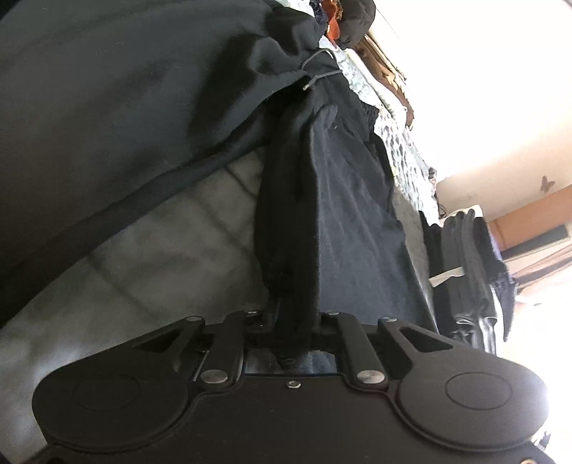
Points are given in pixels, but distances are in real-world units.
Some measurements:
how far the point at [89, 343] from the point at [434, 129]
Best guess: 70in.
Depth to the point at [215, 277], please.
5in, roughly.
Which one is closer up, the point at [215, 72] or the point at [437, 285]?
The point at [215, 72] is closer.
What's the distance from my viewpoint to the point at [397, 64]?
About 40in from the camera.
